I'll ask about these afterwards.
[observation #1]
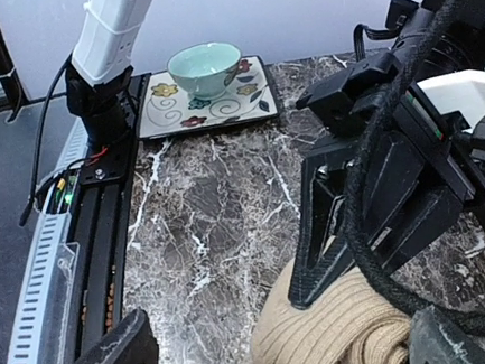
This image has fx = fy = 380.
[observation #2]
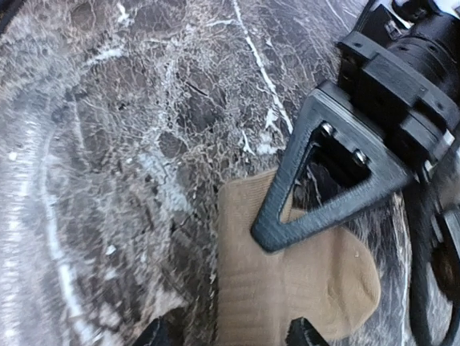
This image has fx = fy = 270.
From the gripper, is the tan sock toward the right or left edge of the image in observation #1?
right
